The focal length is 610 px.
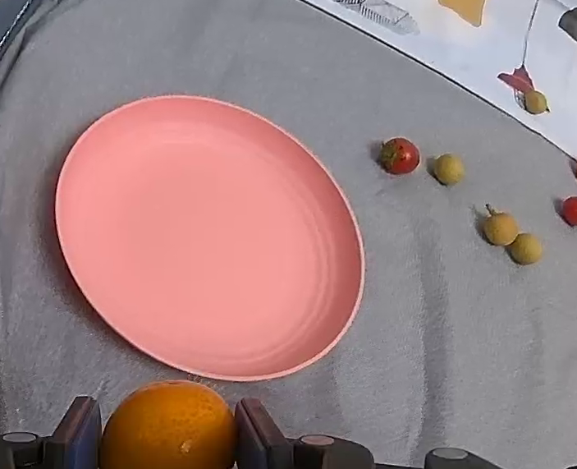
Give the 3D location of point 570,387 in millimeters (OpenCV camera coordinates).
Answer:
(245, 123, 470)

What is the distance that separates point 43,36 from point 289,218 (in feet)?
0.697

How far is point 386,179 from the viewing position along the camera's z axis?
49.9cm

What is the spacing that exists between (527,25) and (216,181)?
20.98 inches

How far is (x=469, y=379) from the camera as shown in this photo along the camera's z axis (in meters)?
0.424

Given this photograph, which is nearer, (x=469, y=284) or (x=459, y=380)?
(x=459, y=380)

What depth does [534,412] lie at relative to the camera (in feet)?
1.433

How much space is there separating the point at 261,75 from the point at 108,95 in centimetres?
14.6

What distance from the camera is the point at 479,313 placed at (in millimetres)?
464

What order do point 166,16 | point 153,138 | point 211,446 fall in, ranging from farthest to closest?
point 166,16
point 153,138
point 211,446

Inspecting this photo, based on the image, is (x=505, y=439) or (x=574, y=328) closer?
(x=505, y=439)

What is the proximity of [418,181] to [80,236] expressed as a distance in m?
0.298

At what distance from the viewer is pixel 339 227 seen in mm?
417

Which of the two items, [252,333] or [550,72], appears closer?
[252,333]

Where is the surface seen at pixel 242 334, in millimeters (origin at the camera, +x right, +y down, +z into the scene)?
(-27, 59, 358)

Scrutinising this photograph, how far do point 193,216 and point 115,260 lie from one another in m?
0.063

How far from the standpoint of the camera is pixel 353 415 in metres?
0.370

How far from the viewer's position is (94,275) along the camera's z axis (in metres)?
0.331

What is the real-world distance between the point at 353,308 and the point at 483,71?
0.410 metres

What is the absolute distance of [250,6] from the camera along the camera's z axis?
1.758ft

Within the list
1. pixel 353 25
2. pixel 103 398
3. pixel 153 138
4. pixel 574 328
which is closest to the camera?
pixel 103 398

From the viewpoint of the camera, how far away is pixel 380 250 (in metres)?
0.454

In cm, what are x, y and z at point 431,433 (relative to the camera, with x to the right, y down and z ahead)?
(9.9, 13.0, 38.7)
